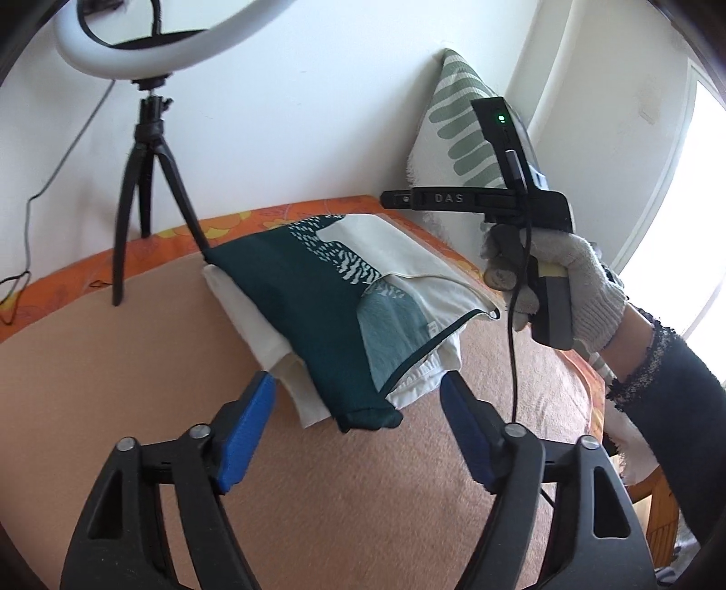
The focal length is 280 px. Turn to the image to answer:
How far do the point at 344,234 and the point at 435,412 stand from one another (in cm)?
19.2

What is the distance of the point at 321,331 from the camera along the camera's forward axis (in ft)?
0.591

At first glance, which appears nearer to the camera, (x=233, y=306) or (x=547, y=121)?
(x=233, y=306)

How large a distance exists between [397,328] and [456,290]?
0.107 metres

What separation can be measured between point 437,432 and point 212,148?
1.352ft

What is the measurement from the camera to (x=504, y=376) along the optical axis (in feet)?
0.936

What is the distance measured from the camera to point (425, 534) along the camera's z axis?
0.472 feet

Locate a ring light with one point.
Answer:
[150,41]

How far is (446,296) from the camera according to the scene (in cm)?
27.4

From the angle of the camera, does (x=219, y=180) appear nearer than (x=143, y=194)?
No

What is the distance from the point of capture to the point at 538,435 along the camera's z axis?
232 mm

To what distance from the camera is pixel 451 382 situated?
0.098 metres

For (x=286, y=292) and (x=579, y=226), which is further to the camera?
(x=579, y=226)

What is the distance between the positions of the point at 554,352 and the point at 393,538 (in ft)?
1.172

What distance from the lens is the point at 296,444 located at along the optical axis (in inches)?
6.97

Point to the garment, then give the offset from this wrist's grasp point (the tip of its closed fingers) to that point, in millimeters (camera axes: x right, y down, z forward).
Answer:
(317, 309), offset (-29, -29, 63)

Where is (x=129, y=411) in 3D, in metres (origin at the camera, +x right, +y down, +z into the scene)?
(-0.172, 0.082, 0.144)

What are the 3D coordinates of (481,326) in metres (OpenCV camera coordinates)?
(0.159, 0.032, 0.340)

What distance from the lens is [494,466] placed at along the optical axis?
61mm
